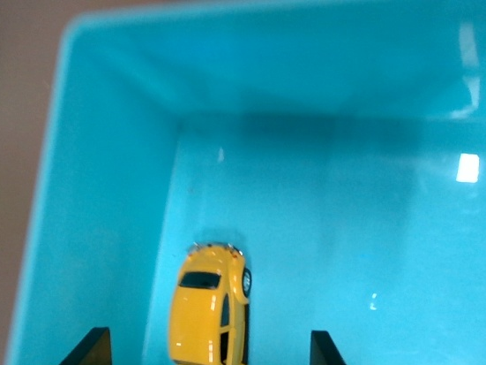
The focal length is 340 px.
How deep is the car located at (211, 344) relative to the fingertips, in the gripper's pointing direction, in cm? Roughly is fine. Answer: 3
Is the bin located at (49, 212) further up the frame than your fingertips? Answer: yes
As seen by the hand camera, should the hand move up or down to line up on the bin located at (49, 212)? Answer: up
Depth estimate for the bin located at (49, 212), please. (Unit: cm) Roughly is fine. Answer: 17
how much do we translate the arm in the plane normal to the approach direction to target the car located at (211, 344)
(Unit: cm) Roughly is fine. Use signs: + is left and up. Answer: 0, -2
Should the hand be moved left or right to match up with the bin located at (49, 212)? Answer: left
